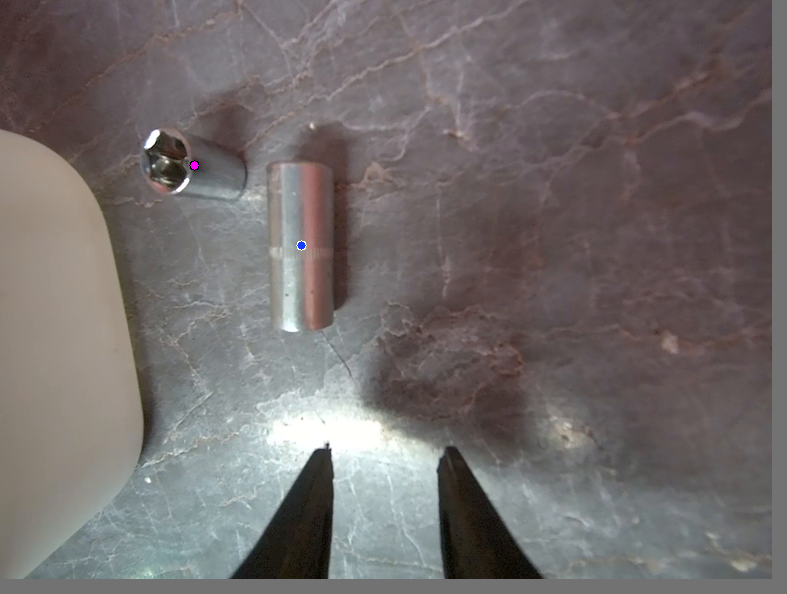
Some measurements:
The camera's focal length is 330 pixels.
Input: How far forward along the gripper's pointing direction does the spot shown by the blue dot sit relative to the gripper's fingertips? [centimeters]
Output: 2.7 cm
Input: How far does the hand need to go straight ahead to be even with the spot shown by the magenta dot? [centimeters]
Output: 3.4 cm
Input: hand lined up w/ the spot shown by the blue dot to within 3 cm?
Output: no
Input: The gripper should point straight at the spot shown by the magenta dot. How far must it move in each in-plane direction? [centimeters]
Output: left by 5.4 cm, up by 7.5 cm
